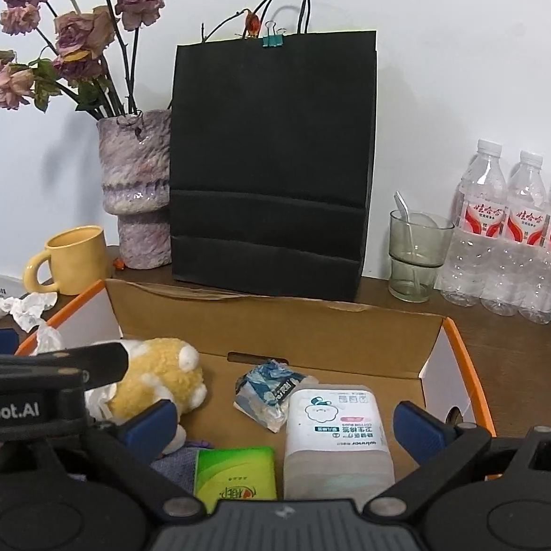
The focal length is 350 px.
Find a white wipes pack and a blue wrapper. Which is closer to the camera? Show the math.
White wipes pack: pixel (338, 429), depth ~ 21.1 cm
Blue wrapper: pixel (267, 391), depth ~ 27.1 cm
Comparison: 21.1 < 27.1
Answer: white wipes pack
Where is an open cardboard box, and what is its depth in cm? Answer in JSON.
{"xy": [286, 325], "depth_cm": 31.0}
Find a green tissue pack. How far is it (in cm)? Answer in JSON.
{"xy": [236, 474], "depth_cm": 19.9}
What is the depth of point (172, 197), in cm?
43.2
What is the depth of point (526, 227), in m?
0.37
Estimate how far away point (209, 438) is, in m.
0.26
